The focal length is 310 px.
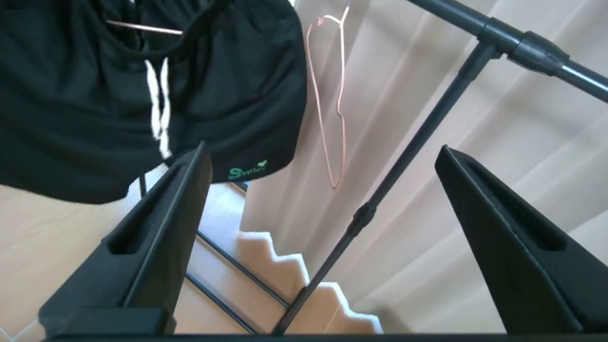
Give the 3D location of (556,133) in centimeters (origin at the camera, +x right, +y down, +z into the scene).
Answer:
(47.2, -6.9, 56.8)

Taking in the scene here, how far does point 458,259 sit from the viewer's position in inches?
34.78

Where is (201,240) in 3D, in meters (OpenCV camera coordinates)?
(-0.438, 0.305, 1.339)

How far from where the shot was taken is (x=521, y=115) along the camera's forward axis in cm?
59.4

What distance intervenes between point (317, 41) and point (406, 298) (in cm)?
92.9

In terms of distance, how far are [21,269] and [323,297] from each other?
1.135 meters

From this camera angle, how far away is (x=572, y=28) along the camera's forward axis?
50.7 centimetres

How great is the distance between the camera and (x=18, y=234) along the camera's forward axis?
3.773 feet

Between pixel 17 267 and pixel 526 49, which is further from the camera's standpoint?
pixel 17 267

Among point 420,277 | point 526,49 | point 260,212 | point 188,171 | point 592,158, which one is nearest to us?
point 188,171

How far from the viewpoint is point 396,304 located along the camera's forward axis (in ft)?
3.849

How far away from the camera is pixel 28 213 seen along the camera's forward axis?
1210 mm

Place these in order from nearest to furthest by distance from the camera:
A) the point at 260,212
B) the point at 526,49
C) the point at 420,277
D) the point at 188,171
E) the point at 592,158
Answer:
1. the point at 188,171
2. the point at 526,49
3. the point at 592,158
4. the point at 420,277
5. the point at 260,212

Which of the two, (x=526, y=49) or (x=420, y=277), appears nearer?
(x=526, y=49)

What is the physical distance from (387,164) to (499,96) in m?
0.291

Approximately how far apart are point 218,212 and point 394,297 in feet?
2.776

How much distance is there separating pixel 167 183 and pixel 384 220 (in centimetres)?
95.0

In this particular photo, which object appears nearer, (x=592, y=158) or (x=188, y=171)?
(x=188, y=171)

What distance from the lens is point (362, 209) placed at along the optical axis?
597mm

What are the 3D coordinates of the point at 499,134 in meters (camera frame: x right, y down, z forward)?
(0.410, -0.076, 0.639)

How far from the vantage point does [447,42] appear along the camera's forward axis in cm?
58.9

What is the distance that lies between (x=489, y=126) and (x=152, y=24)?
68.1 centimetres

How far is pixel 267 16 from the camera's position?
0.571 meters
